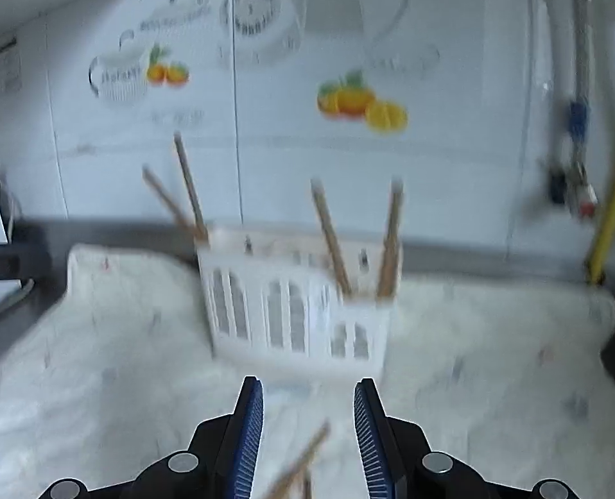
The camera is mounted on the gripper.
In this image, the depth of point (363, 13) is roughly 36.8 centimeters.
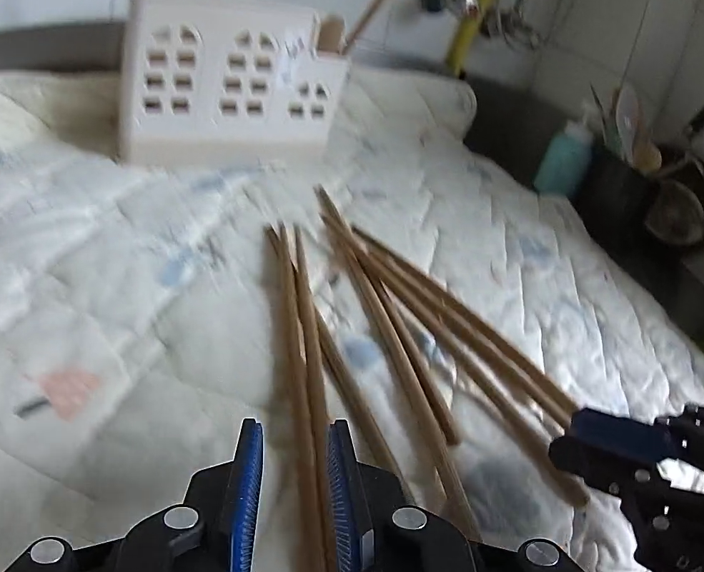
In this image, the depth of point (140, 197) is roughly 27.9 centimeters.
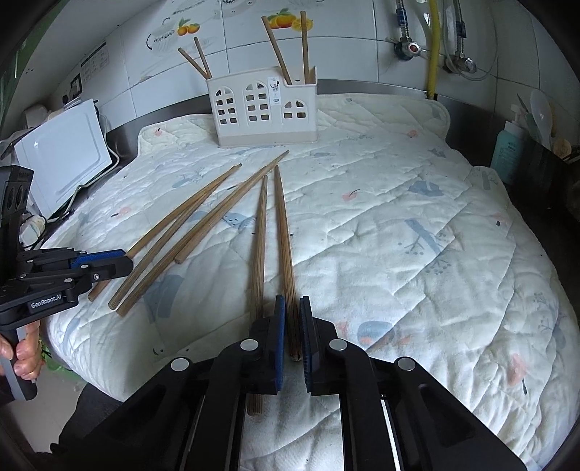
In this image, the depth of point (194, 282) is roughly 14.8 centimeters.
